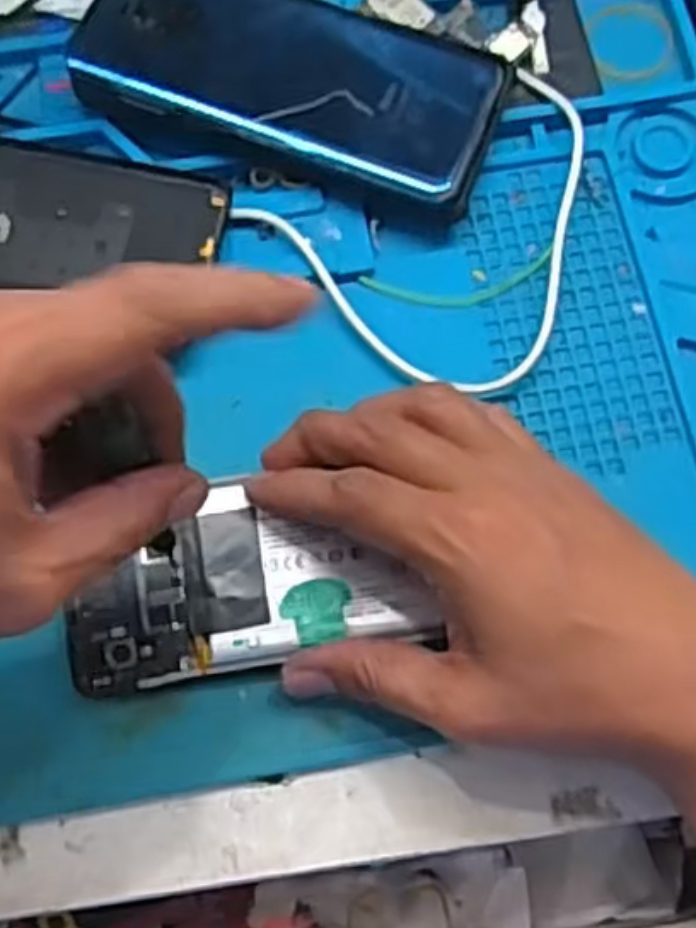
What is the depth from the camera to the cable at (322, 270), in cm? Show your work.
Opposite edges: (237, 226), (545, 80)
Real span parallel to the image plane ≈ 13.4 cm
Span in the image = √((545 - 237)² + (226 - 80)²) = 341 px
Focal length ≈ 1110 px
Distance = focal length · real span / span in the image = 1110 · 13.4 / 341 = 43.6 cm
